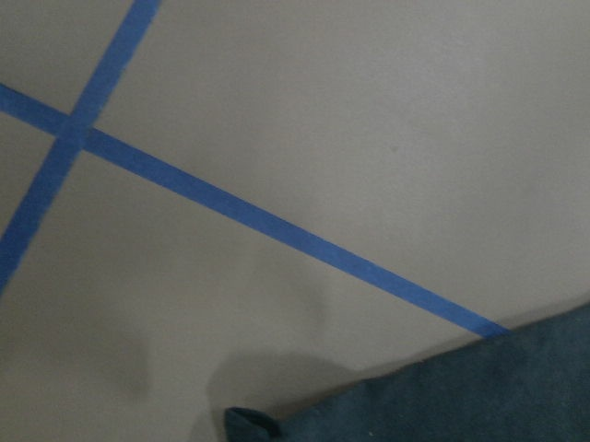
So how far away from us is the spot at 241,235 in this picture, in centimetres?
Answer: Depth: 19.4 centimetres.
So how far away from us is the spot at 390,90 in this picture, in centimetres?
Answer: Depth: 22.8 centimetres.
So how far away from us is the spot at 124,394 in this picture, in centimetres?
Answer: Depth: 17.2 centimetres.
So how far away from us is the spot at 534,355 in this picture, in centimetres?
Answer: Depth: 23.6 centimetres.
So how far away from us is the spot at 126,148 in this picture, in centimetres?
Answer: Depth: 18.0 centimetres.
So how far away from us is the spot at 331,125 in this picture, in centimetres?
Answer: Depth: 21.4 centimetres.
